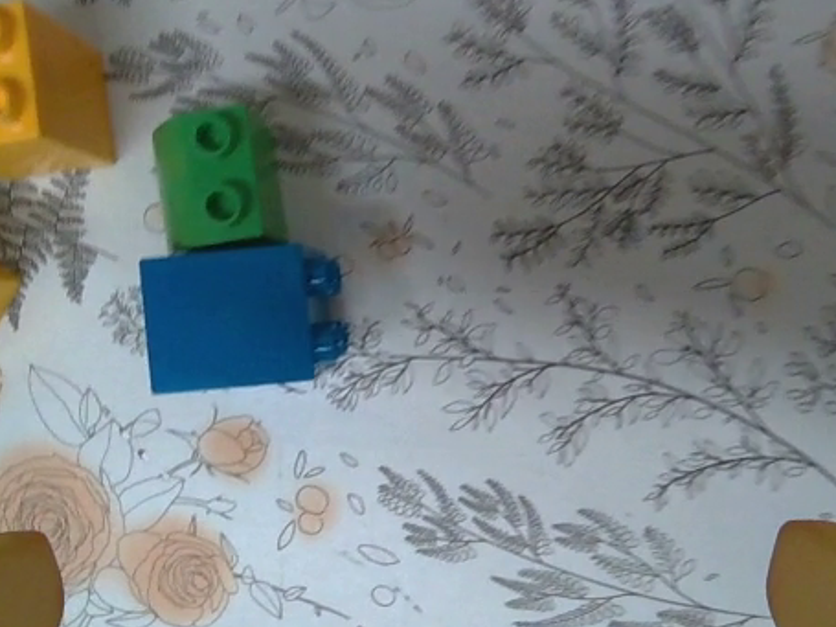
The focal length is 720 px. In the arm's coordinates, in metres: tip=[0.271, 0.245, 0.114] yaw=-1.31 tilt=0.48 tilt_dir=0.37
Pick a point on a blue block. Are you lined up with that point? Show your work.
Blue block: at (237, 317)
Where the gripper would land: (433, 437)
Gap right in the image ≈ -0.043 m
Gap up in the image ≈ 0.033 m
Image right, in the arm's axes = (cos(yaw), sin(yaw)) = (cos(-1.31), sin(-1.31)) = (0.258, -0.966)
Image up, in the arm's axes = (-sin(yaw), cos(yaw)) = (0.966, 0.258)
Move = gap right × image right + gap up × image up = -0.043 × (0.258, -0.966) + 0.033 × (0.966, 0.258) = (0.021, 0.050) m
New position = tip + move = (0.271, 0.245) + (0.021, 0.050) = (0.292, 0.295) m
Length of the move = √(0.021² + 0.050²) = 0.054 m
Lined up (within 0.02 m)? 0.054 ≥ 0.02, so no
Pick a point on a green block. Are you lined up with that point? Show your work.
Green block: at (215, 153)
Where the gripper would land: (433, 437)
Gap right in the image ≈ -0.046 m
Gap up in the image ≈ 0.070 m
Image right, in the arm's axes = (cos(yaw), sin(yaw)) = (cos(-1.31), sin(-1.31)) = (0.258, -0.966)
Image up, in the arm's axes = (-sin(yaw), cos(yaw)) = (0.966, 0.258)
Move = gap right × image right + gap up × image up = -0.046 × (0.258, -0.966) + 0.070 × (0.966, 0.258) = (0.056, 0.062) m
New position = tip + move = (0.271, 0.245) + (0.056, 0.062) = (0.327, 0.307) m
Length of the move = √(0.056² + 0.062²) = 0.084 m
Lined up (within 0.02 m)? 0.084 ≥ 0.02, so no
